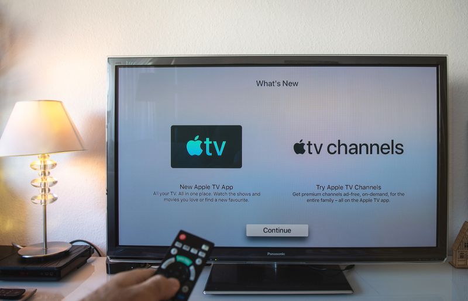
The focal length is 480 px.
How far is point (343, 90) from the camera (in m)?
1.444
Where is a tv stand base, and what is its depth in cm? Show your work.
Position in the image: (276, 279)
Edge pixels: (207, 279), (347, 280)
Size in the image = √((347 - 207)² + (280 - 279)²) = 140 px
Actual size ≈ 41.1 cm
Depth = focal length · actual size / size in the image = 480 · 41.1 / 140 = 140.9 cm
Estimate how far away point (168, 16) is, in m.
1.644
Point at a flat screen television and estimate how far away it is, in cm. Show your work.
Position in the image: (280, 158)
Edge pixels: (107, 154), (446, 161)
Size in the image = √((446 - 107)² + (161 - 154)²) = 339 px
Actual size ≈ 101.9 cm
Depth = focal length · actual size / size in the image = 480 · 101.9 / 339 = 144.3 cm
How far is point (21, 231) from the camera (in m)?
1.708
